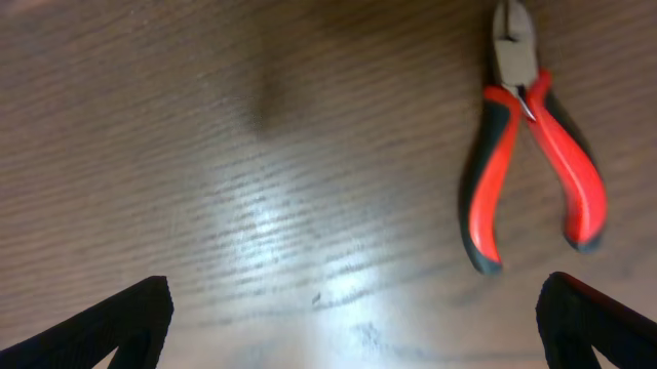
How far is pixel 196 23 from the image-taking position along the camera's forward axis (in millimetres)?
127

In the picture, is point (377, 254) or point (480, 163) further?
point (377, 254)

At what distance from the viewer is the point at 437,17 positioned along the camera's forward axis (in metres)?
0.12

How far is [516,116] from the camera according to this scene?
0.12 metres

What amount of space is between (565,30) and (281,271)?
0.511ft

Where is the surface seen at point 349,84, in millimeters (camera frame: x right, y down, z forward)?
(10, -39, 132)

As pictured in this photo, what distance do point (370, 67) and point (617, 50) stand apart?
92mm

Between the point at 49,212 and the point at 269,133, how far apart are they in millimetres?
118

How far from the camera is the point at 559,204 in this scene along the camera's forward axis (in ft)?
0.48

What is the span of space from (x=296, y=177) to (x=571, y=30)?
120 millimetres

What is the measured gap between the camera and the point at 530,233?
0.15 metres

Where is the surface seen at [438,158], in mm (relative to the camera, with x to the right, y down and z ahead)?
(48, -10, 141)

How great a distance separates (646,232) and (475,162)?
0.287 ft

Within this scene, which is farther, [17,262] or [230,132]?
[17,262]

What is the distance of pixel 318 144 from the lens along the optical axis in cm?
14.2

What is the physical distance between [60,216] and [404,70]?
0.17 metres

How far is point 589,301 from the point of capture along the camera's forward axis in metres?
0.07

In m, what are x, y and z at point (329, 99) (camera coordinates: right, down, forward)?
(0.001, -0.034, 0.135)

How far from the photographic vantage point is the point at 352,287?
0.551 feet

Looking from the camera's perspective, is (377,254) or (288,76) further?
(377,254)

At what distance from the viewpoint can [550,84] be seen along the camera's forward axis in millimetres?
125
